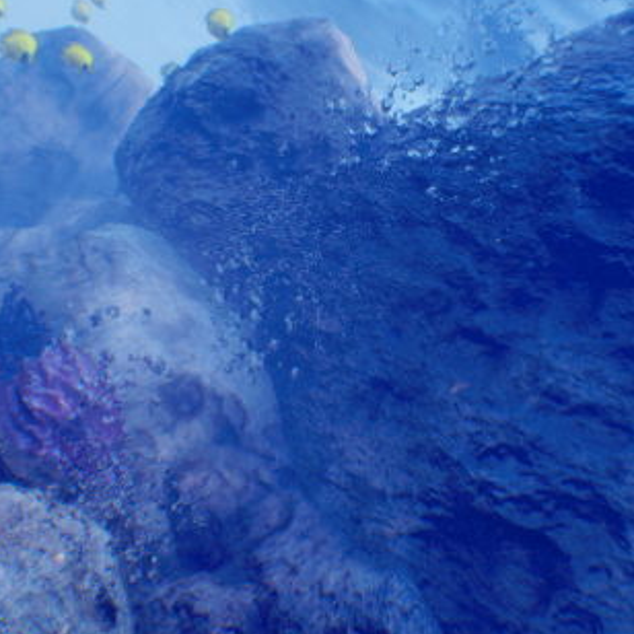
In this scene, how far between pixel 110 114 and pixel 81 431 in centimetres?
813

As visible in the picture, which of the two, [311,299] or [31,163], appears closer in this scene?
[311,299]

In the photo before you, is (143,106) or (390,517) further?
(143,106)

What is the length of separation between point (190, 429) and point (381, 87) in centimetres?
1920

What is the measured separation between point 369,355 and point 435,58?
13186mm

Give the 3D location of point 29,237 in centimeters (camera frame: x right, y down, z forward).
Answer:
(-384, -115, 923)

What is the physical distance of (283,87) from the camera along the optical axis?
8271mm

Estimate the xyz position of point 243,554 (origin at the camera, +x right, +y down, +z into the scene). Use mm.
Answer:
(-620, 2075, 6412)

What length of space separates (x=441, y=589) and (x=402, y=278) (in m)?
3.03

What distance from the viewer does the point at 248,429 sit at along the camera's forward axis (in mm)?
7485

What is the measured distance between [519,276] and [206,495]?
3.84 m

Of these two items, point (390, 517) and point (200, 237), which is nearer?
point (390, 517)

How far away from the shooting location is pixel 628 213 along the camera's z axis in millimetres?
6324

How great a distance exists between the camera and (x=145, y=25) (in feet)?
185

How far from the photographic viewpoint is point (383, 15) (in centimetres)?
1775

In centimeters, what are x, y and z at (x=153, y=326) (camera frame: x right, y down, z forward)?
(-178, 4, 761)

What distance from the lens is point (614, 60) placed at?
21.9 feet

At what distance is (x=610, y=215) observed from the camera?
21.0 ft

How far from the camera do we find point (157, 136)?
9.08 meters

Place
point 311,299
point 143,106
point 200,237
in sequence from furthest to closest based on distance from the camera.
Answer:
point 143,106 → point 200,237 → point 311,299

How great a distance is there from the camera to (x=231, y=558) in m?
6.43

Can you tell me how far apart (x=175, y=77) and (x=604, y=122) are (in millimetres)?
5636

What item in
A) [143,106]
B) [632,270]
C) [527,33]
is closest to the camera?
[632,270]
